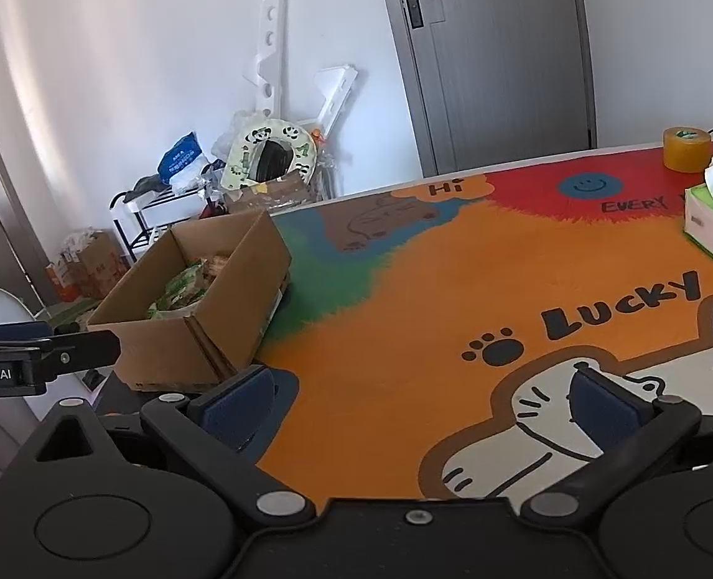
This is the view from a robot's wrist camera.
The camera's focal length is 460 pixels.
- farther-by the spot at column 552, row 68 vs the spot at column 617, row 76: 1.0ft
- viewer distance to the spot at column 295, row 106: 6.8ft
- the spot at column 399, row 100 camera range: 6.6ft
